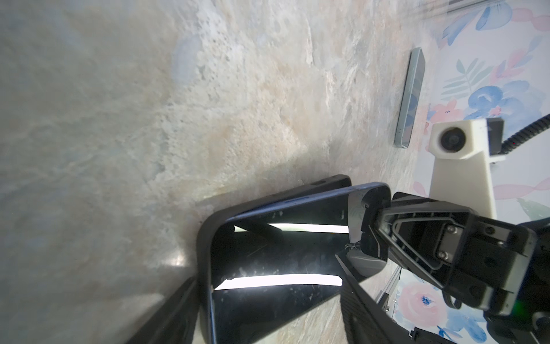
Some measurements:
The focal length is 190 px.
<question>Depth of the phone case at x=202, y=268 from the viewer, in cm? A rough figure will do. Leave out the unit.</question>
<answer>9</answer>
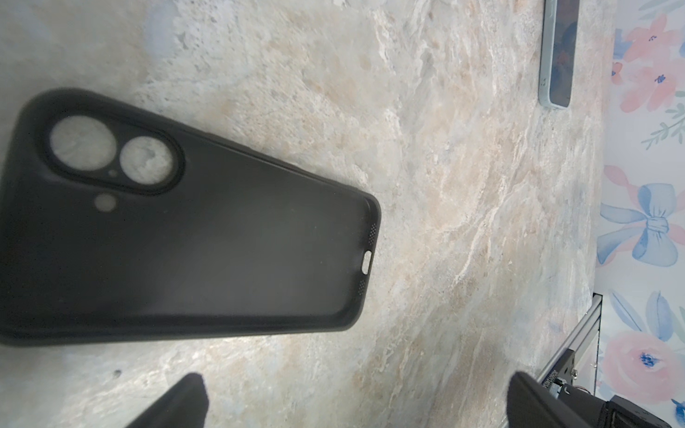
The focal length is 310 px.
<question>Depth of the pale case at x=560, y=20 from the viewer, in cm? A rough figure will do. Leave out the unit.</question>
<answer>32</answer>
